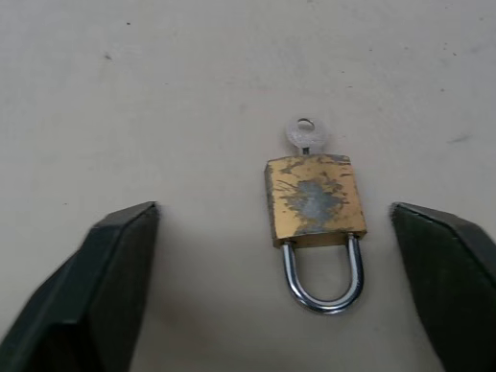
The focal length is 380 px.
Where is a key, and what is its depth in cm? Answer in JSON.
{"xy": [305, 136], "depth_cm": 11.5}
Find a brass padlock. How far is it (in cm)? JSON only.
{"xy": [315, 199], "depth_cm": 10.0}
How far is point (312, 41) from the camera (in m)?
0.135
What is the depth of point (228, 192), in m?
0.109
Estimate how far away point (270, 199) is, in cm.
10.4
